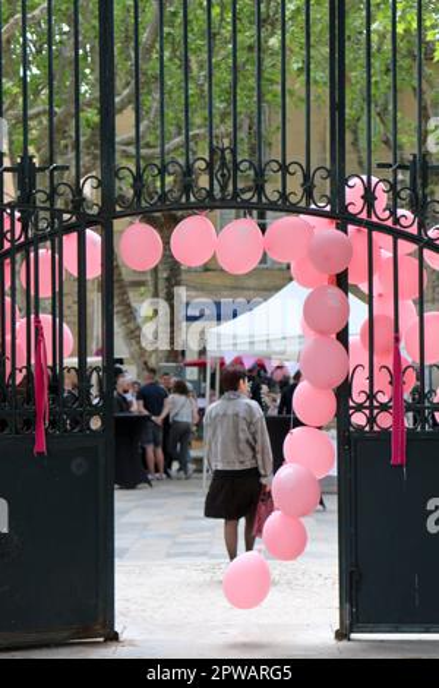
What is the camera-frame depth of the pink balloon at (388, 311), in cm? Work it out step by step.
Edge pixels: (378, 295), (411, 324)
True size across the view ~ 29.9 cm
Apparent size = sqrt((411 - 378)**2 + (324 - 295)**2) = 44 px
Focal length ~ 1360 px
Depth = focal length * true size / apparent size = 1360 * 29.9 / 44 = 924.2 cm
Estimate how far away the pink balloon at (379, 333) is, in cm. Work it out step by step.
Edge pixels: (377, 314), (377, 355)
True size across the view ~ 27.9 cm
Apparent size = 355 - 314 = 41 px
Depth = focal length * true size / apparent size = 1360 * 27.9 / 41 = 925.5 cm
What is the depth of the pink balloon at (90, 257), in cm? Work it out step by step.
Edge pixels: (88, 229), (88, 280)
True size across the view ~ 34.5 cm
Apparent size = 280 - 229 = 51 px
Depth = focal length * true size / apparent size = 1360 * 34.5 / 51 = 920.0 cm
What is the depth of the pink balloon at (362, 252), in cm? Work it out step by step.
Edge pixels: (359, 227), (358, 285)
True size across the view ~ 39.2 cm
Apparent size = sqrt((359 - 358)**2 + (285 - 227)**2) = 58 px
Depth = focal length * true size / apparent size = 1360 * 39.2 / 58 = 919.2 cm
